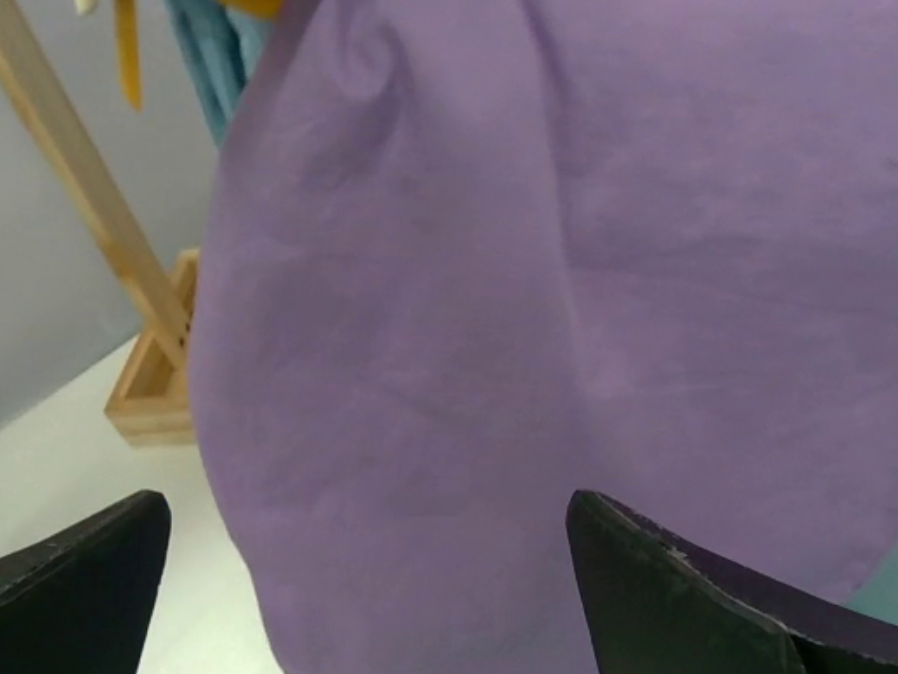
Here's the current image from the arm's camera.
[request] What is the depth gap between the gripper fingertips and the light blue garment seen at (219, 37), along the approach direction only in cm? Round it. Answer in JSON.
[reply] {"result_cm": 29}
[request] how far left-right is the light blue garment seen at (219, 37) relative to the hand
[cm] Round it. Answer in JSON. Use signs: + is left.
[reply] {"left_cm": 8}
